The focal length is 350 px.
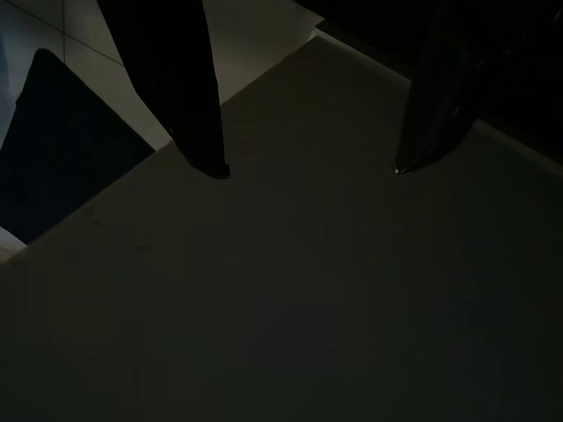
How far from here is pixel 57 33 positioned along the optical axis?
0.849m

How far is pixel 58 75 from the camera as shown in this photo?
0.899m

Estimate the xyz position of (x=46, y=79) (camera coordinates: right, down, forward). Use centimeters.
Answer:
(-61.8, -36.2, 90.9)

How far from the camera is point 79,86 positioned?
0.906 meters

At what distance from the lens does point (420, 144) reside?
94mm

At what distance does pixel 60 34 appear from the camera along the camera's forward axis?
0.849 metres

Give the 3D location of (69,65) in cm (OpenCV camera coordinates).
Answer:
(-54.5, -39.0, 88.8)

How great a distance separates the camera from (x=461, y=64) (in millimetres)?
71

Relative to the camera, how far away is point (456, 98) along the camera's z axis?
0.245ft

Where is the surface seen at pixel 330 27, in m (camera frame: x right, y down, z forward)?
(0.091, -0.348, 0.636)

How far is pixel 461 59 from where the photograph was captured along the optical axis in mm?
71

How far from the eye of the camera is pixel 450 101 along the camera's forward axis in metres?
0.077
